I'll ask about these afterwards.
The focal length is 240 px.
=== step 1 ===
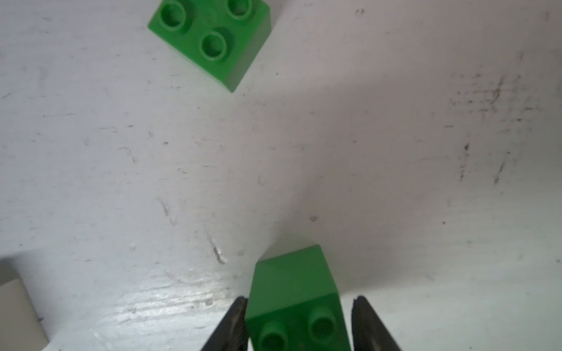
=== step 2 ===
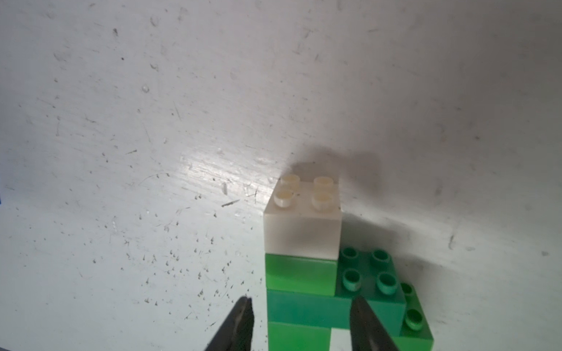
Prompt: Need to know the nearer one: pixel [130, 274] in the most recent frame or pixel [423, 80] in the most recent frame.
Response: Should be pixel [423, 80] in the most recent frame.

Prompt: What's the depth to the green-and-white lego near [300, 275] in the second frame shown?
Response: Looks like 0.108 m.

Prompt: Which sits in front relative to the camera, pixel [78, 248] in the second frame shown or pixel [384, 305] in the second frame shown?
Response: Pixel [384, 305] in the second frame shown.

